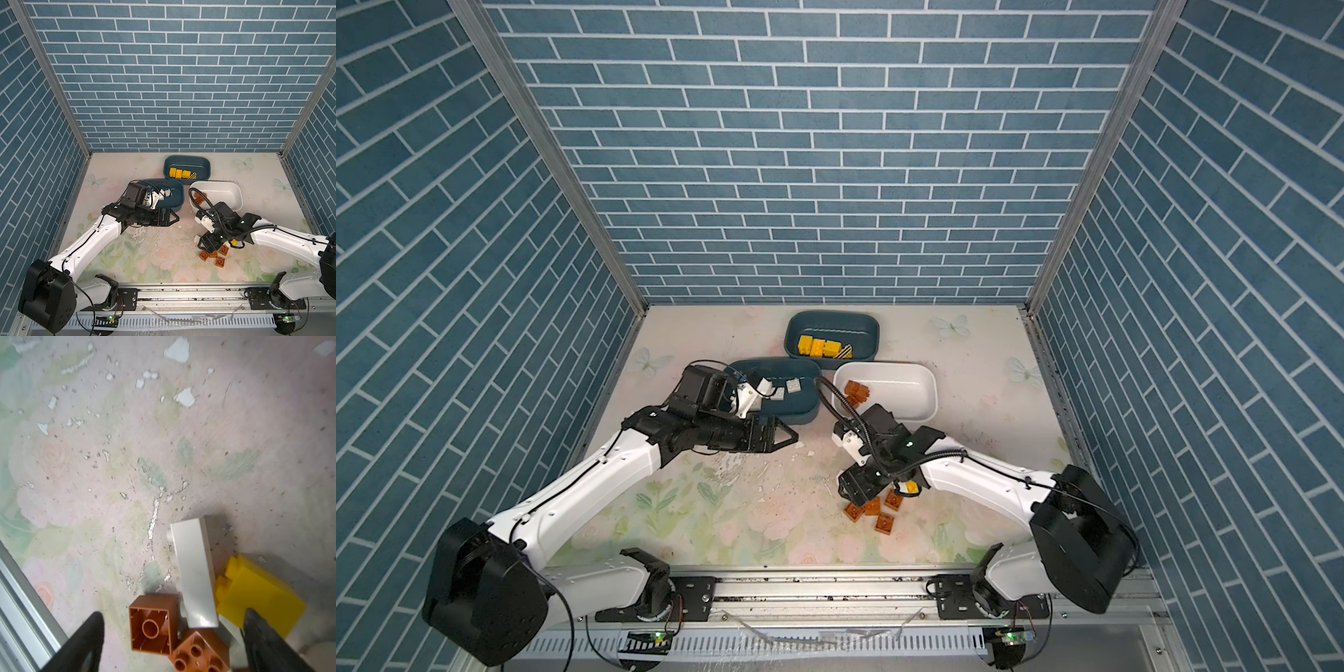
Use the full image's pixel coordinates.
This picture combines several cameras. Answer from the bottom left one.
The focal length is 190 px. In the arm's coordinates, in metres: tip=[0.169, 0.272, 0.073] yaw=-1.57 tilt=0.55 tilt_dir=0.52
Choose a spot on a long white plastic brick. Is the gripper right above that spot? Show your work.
Long white plastic brick: pixel (197, 574)
Going straight down, the gripper lands at: (181, 595)
Offset right in the image ~ 0.010 m
Offset up in the image ~ 0.014 m
Image right, in the arm's axes = (cos(yaw), sin(yaw)) = (cos(-1.57), sin(-1.57)) = (0.001, -1.000)
Image up, in the arm's axes = (-sin(yaw), cos(yaw)) = (1.000, 0.001)
Move = offset right * image right + offset up * image up = 0.010 * (0.001, -1.000) + 0.014 * (1.000, 0.001) = (0.014, -0.010) m
New position = tip + move = (0.169, 0.272) + (0.014, -0.010) = (0.183, 0.262) m
Distance to move = sqrt(0.014**2 + (-0.010)**2) = 0.017 m
Lined up (within 0.02 m)? 0.017 < 0.02, so yes
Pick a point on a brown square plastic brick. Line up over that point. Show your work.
Brown square plastic brick: pixel (152, 627)
Going straight down, the gripper lands at: (181, 595)
Offset right in the image ~ -0.025 m
Offset up in the image ~ -0.031 m
Image right, in the arm's axes = (cos(yaw), sin(yaw)) = (cos(-1.57), sin(-1.57)) = (0.001, -1.000)
Image up, in the arm's axes = (-sin(yaw), cos(yaw)) = (1.000, 0.001)
Move = offset right * image right + offset up * image up = -0.025 * (0.001, -1.000) + (-0.031) * (1.000, 0.001) = (-0.031, 0.025) m
New position = tip + move = (0.169, 0.272) + (-0.031, 0.025) = (0.138, 0.297) m
Distance to move = sqrt((-0.031)**2 + 0.025**2) = 0.040 m
Lined up to begin with (within 0.02 m)? 0.040 >= 0.02, so no
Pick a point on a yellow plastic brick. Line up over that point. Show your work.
Yellow plastic brick: pixel (263, 597)
Going straight down, the gripper lands at: (181, 595)
Offset right in the image ~ 0.048 m
Offset up in the image ~ 0.005 m
Image right, in the arm's axes = (cos(yaw), sin(yaw)) = (cos(-1.57), sin(-1.57)) = (0.001, -1.000)
Image up, in the arm's axes = (-sin(yaw), cos(yaw)) = (1.000, 0.001)
Move = offset right * image right + offset up * image up = 0.048 * (0.001, -1.000) + 0.005 * (1.000, 0.001) = (0.005, -0.048) m
New position = tip + move = (0.169, 0.272) + (0.005, -0.048) = (0.174, 0.224) m
Distance to move = sqrt(0.005**2 + (-0.048)**2) = 0.048 m
Lined up to begin with (within 0.02 m)? 0.048 >= 0.02, so no
